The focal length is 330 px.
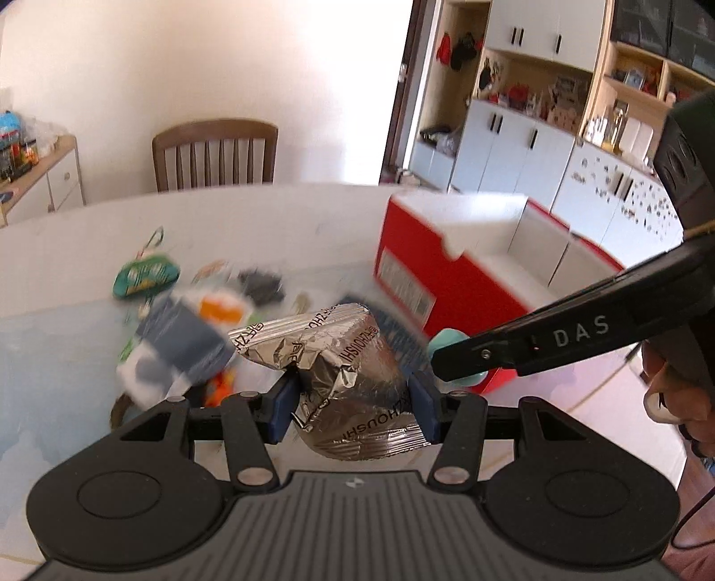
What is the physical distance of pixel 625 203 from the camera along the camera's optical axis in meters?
1.364

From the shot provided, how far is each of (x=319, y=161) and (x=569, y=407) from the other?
1294mm

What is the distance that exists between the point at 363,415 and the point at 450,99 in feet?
11.345

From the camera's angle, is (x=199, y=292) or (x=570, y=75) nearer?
(x=199, y=292)

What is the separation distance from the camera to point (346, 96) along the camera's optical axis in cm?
117.5

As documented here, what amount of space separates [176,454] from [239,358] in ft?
0.656

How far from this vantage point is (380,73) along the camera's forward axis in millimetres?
1151

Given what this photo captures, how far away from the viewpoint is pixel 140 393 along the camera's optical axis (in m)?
0.196

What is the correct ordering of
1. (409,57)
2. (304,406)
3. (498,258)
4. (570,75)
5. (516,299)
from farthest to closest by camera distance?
(409,57) → (570,75) → (498,258) → (516,299) → (304,406)

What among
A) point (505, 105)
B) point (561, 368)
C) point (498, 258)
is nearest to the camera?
point (561, 368)

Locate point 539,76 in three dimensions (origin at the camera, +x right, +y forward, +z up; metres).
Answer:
(1.459, 1.896, 1.735)

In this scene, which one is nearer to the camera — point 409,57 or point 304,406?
point 304,406

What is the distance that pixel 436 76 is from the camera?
2.595 metres

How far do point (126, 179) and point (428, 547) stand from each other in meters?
1.379

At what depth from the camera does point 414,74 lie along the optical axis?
2628mm

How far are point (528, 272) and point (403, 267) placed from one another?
0.275 meters

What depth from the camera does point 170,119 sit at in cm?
94.6

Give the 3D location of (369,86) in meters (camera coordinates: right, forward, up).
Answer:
(0.066, 1.176, 0.867)

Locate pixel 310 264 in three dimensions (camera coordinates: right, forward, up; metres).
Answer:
(-0.055, 0.427, 0.042)

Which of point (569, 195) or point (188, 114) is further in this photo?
point (569, 195)

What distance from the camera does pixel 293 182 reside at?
1332 mm

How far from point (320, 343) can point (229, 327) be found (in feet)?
0.410

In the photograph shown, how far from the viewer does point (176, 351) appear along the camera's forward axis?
0.220 meters
